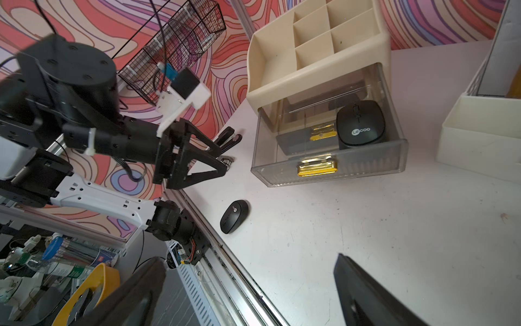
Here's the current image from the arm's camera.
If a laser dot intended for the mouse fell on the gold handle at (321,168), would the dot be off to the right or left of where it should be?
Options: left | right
right

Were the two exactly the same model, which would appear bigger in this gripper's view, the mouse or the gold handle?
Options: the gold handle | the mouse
the gold handle

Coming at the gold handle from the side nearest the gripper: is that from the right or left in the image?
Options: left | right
left

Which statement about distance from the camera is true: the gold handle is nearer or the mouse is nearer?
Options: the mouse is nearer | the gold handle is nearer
the gold handle is nearer

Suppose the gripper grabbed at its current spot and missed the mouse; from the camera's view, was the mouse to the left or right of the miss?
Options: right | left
left

